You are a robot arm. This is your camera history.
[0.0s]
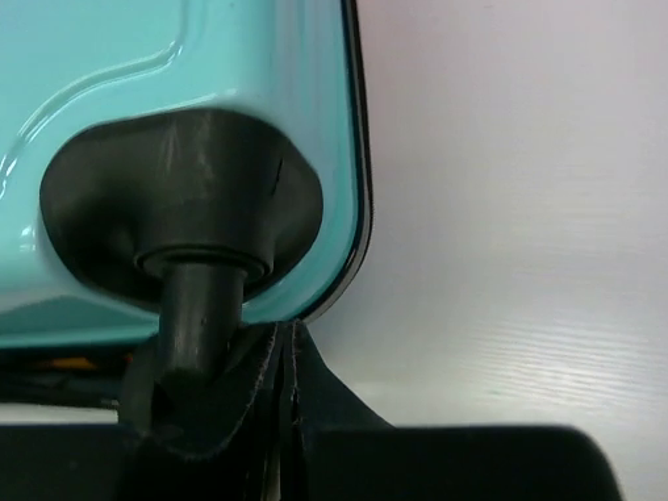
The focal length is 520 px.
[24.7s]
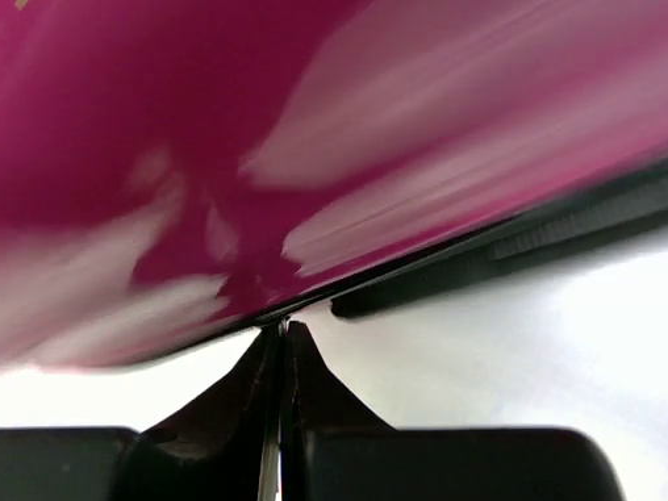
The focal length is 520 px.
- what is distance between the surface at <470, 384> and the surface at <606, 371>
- About 5.4 centimetres
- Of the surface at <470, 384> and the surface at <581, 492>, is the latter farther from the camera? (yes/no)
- No
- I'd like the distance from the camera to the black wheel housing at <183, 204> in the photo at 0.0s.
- About 13.8 centimetres
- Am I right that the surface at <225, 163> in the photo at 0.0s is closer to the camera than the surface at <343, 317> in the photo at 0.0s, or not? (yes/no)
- Yes
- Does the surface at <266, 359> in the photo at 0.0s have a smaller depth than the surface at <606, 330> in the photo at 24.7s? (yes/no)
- Yes
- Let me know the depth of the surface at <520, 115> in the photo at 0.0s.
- About 32.6 centimetres
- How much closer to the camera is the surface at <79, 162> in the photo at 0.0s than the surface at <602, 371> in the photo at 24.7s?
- 6.8 centimetres
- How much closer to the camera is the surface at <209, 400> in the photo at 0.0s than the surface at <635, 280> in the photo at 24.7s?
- 12.9 centimetres
